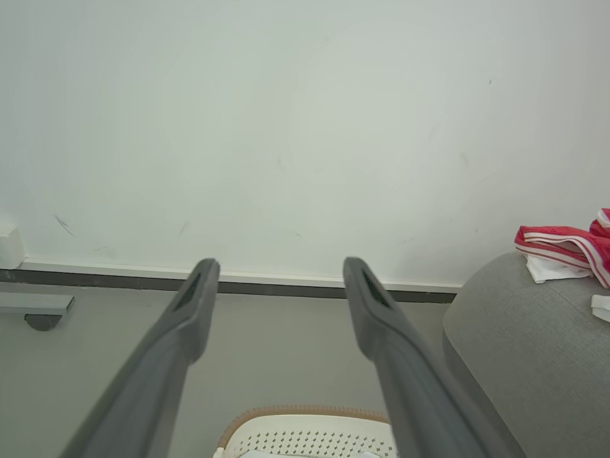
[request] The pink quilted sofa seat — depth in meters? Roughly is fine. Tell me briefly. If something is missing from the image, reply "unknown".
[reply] unknown
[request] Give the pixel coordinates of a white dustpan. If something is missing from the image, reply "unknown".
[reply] unknown
